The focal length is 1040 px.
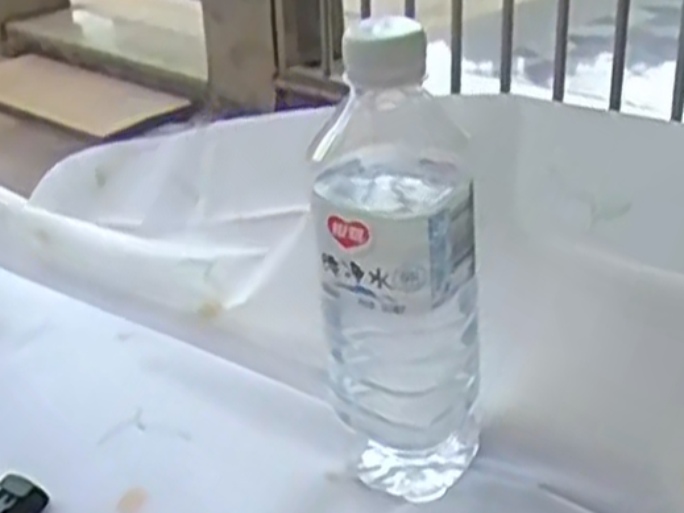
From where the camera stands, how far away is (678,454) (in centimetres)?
44.6

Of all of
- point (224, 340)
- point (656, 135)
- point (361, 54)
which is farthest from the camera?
point (224, 340)

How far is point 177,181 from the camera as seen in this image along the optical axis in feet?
2.276

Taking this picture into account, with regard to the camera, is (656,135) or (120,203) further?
(120,203)

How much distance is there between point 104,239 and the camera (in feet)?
2.141

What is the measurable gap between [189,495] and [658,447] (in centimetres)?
20.7

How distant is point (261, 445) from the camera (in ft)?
1.636

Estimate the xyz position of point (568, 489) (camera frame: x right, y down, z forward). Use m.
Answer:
(0.101, 0.104, 0.459)

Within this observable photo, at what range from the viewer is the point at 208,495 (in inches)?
18.02

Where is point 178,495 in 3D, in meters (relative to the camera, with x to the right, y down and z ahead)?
(-0.072, 0.105, 0.462)

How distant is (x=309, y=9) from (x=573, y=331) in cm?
192.5

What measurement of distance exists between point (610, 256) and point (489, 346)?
0.072m

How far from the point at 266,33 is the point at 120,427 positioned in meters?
2.015

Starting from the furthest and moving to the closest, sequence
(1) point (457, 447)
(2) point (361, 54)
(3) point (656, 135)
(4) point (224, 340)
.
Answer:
(4) point (224, 340) → (1) point (457, 447) → (3) point (656, 135) → (2) point (361, 54)

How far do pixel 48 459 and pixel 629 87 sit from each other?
196.3 centimetres

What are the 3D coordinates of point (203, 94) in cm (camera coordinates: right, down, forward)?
(-35.0, -41.2, 266.4)

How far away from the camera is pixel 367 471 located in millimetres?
483

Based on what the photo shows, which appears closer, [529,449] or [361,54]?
[361,54]

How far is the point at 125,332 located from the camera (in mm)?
586

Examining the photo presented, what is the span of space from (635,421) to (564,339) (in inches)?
2.00

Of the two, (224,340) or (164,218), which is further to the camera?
(164,218)

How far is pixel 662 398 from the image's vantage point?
1.480 ft

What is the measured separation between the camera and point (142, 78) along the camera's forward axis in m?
2.828
